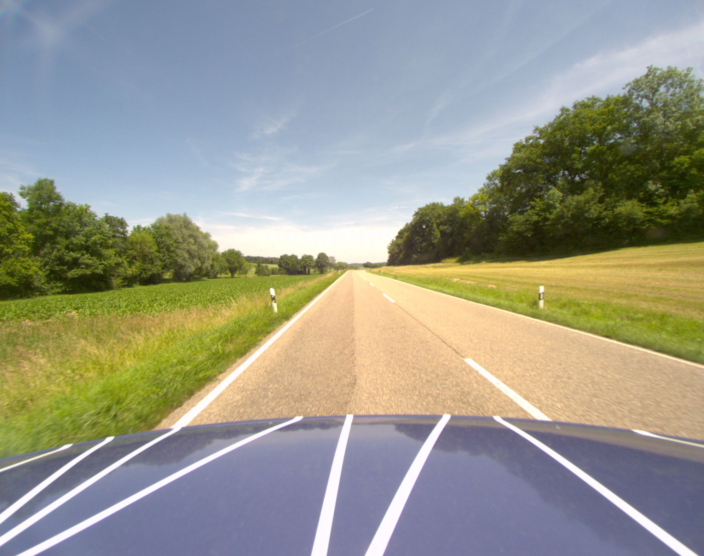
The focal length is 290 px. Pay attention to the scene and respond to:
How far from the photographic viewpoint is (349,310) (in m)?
11.1

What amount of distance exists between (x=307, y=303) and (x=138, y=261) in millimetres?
77522

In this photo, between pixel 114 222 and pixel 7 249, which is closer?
pixel 7 249

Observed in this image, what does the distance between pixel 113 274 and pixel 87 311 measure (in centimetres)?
5222

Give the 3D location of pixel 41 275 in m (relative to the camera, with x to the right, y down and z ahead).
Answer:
(-45.09, -0.38, 42.07)

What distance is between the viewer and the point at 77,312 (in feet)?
69.1

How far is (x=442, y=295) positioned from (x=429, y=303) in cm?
464

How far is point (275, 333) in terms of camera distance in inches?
290

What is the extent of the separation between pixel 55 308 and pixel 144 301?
648 centimetres

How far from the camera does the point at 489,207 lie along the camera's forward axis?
75.8m

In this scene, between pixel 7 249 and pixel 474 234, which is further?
pixel 474 234

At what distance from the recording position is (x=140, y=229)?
3133 inches

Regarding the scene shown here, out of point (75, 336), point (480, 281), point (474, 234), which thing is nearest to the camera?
point (75, 336)

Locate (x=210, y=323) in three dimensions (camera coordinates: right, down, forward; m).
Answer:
(-5.39, 1.74, 11.12)

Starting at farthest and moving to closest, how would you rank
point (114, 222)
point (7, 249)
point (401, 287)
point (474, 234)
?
point (474, 234)
point (114, 222)
point (7, 249)
point (401, 287)

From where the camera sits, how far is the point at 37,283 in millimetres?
40937

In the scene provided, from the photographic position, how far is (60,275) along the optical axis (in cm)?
4592

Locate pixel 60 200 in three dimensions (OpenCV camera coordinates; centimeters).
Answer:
(-4480, -1204, 4431)

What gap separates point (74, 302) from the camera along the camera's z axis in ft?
92.5

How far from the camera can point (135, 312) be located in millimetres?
19542

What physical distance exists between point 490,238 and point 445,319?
6794cm

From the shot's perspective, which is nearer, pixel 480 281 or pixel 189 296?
pixel 480 281

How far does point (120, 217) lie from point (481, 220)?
273 feet
